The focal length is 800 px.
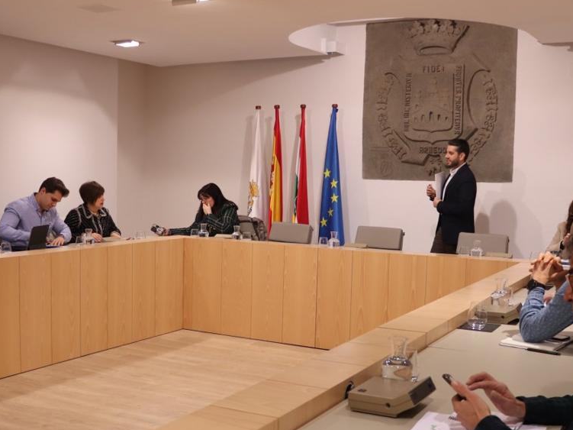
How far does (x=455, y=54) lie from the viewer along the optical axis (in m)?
9.32

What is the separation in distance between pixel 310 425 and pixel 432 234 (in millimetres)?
7496

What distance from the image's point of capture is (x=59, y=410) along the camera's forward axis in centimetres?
480

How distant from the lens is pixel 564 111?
8.81 metres

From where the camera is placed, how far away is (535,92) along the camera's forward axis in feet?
29.4

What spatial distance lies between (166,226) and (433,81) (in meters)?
4.38

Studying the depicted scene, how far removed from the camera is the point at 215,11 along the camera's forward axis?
716cm

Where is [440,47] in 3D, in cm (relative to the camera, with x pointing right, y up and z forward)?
(179, 194, 939)

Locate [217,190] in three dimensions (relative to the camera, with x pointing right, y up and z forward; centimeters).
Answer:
(-68, 24, 786)

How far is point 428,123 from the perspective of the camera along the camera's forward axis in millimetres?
9478

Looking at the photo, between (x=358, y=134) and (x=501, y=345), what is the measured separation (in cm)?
675

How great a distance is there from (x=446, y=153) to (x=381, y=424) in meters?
5.85

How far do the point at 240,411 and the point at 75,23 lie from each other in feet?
21.2

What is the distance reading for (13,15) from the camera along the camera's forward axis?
744 cm

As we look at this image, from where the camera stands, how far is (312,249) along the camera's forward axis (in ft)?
21.8

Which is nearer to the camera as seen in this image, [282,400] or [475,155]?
[282,400]

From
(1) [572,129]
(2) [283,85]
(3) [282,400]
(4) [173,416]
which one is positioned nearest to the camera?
(3) [282,400]

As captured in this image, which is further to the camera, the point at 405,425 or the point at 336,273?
the point at 336,273

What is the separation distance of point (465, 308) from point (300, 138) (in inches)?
253

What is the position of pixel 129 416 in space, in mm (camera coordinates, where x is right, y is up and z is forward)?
(-947, -1214, 4733)

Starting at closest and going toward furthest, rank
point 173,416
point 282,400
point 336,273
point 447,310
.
point 282,400
point 447,310
point 173,416
point 336,273

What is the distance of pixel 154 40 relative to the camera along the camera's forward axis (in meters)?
8.80

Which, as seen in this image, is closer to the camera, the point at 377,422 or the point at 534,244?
the point at 377,422
